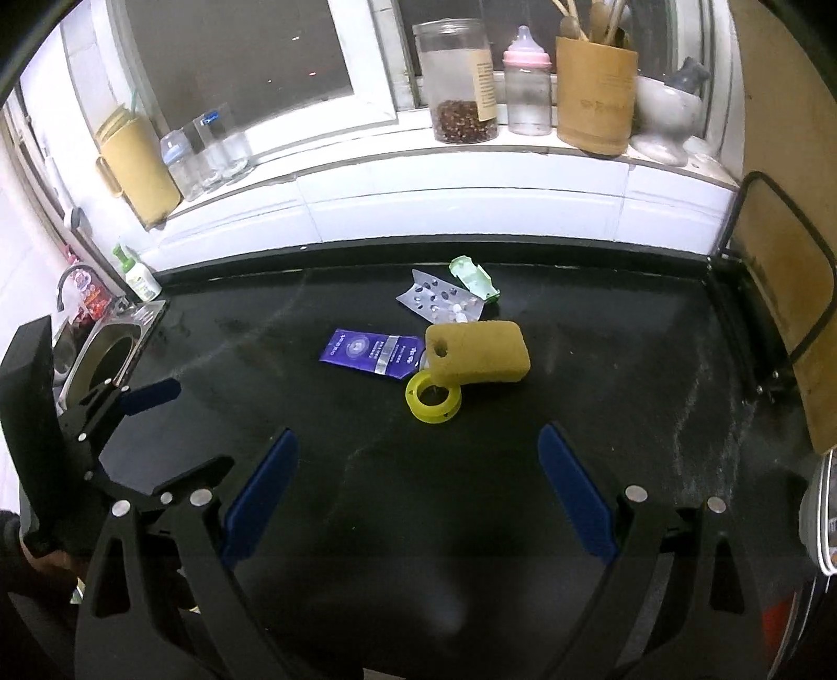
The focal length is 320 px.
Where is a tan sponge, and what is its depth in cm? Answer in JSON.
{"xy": [477, 352], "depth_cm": 31.4}
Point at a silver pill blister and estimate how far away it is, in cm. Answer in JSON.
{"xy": [441, 302], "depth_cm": 40.8}
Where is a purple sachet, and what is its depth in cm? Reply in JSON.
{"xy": [372, 352], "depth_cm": 36.8}
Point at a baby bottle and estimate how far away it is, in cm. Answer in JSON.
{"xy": [527, 81], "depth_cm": 26.9}
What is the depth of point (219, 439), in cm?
34.5
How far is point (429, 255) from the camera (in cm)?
45.4
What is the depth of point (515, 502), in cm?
25.9
